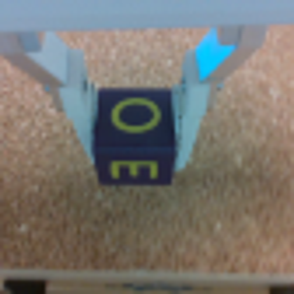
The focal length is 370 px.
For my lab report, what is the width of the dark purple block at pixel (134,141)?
About 1.3 in
